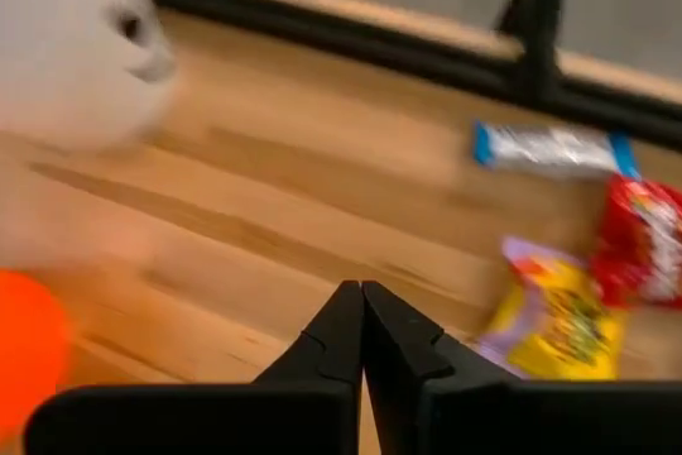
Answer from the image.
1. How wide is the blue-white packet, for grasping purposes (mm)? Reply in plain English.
28 millimetres or so.
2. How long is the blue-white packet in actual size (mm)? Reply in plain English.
Around 89 millimetres, longest side.
